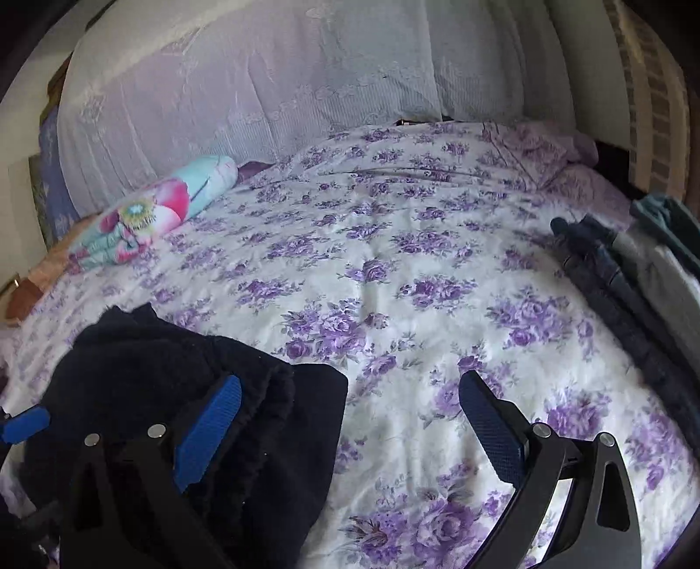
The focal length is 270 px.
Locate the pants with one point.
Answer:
(184, 381)

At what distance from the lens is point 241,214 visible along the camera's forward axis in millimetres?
537

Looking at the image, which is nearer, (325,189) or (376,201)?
(376,201)

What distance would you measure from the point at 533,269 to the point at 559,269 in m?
0.033

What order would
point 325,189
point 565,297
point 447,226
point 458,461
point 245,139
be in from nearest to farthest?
point 458,461, point 565,297, point 447,226, point 325,189, point 245,139

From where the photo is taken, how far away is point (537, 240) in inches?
10.85

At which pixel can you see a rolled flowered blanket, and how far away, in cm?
[149, 219], 40.6 cm

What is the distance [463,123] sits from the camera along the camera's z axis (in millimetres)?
518

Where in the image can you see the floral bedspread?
[394,272]

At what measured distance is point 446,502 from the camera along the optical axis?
9.5cm

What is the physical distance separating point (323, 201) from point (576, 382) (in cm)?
48.9

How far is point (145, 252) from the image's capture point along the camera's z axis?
0.395m

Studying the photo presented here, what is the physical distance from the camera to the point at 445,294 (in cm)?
22.1

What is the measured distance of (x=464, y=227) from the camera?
32.6 centimetres

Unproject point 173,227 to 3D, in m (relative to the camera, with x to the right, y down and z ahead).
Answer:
(-0.385, -0.153, 0.480)

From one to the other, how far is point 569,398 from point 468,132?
24.69 inches

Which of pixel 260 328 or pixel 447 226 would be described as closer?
pixel 260 328

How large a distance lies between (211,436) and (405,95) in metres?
0.717

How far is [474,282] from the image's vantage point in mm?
228

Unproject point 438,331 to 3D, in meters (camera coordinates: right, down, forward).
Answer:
(0.063, 0.024, 0.188)
